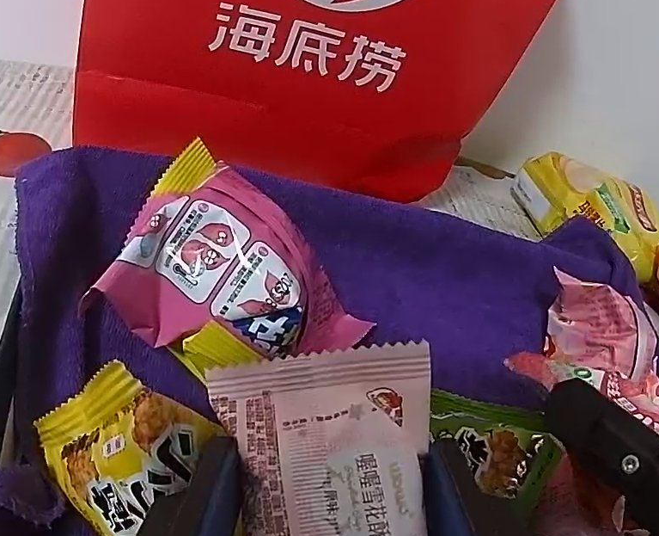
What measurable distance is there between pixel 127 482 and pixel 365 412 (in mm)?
58

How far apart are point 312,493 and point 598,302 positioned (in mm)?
198

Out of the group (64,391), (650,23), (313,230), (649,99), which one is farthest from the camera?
(649,99)

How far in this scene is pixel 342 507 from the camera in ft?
0.351

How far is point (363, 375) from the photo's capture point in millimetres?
120

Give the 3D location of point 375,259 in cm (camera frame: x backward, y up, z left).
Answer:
(-26.5, 0.4, -2.3)

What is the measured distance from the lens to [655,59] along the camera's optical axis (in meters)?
0.386

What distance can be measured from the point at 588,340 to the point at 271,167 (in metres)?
0.194

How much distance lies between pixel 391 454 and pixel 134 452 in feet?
0.189

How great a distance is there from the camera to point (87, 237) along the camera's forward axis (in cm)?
19.7

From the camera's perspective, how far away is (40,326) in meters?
0.156

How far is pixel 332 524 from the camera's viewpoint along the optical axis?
0.347ft

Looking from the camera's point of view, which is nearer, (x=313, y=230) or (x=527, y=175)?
(x=313, y=230)

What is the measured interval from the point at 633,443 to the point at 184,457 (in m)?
0.112

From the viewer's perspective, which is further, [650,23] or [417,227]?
[650,23]

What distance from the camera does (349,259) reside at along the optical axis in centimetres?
25.9

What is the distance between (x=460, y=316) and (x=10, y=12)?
36.2 cm

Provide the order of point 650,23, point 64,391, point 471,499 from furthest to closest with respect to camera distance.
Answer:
point 650,23 > point 64,391 > point 471,499

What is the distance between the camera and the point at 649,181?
1.624 feet

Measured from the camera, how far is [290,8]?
8.87 inches

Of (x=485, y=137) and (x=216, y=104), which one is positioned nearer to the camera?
(x=216, y=104)

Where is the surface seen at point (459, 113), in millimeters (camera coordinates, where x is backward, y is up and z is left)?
(-283, 87, -72)

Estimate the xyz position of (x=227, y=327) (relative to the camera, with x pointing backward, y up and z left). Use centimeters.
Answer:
(-15.6, -1.8, 3.1)
